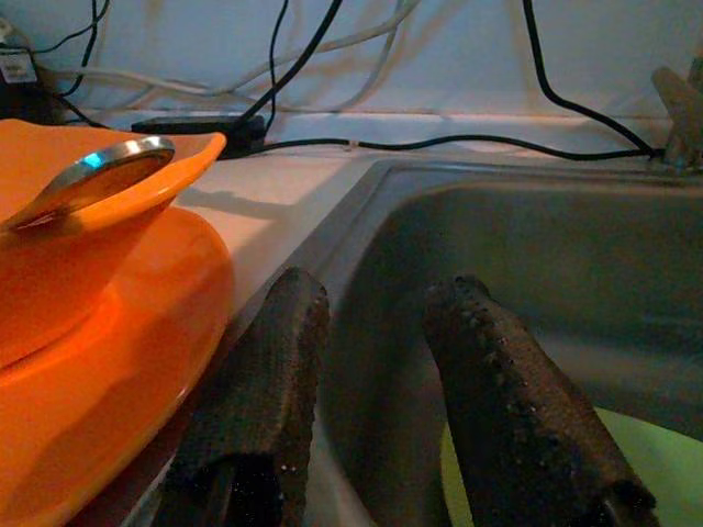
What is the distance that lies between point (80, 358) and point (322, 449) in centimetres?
9.5

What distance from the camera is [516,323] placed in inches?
3.11

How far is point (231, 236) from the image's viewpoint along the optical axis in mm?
262

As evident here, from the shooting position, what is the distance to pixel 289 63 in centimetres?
44.2

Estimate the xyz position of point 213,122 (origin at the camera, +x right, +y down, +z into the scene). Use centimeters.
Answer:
(-14.4, -14.2, 45.7)

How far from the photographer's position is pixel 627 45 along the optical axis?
1.220 ft

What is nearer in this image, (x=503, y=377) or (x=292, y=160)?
(x=503, y=377)

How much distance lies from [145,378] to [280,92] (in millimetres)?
398

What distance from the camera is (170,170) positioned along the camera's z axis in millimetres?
127

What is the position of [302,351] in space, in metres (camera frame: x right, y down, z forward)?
(-0.008, 0.015, 0.073)

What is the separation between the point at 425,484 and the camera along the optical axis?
278 millimetres

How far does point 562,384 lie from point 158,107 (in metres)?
0.549

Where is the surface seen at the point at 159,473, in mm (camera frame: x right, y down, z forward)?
(-45, 51, 102)

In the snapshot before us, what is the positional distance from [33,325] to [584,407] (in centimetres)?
15.6

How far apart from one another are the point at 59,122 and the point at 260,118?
268 millimetres

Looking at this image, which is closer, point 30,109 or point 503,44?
point 503,44

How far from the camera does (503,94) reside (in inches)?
16.58

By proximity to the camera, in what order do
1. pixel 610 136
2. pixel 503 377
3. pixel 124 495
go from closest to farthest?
pixel 503 377
pixel 124 495
pixel 610 136

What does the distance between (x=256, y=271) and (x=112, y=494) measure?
128 millimetres

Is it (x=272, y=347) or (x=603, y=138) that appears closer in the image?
(x=272, y=347)

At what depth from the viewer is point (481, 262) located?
0.377 m

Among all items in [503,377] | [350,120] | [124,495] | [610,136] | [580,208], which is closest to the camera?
[503,377]

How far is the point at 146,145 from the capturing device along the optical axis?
9.0 centimetres
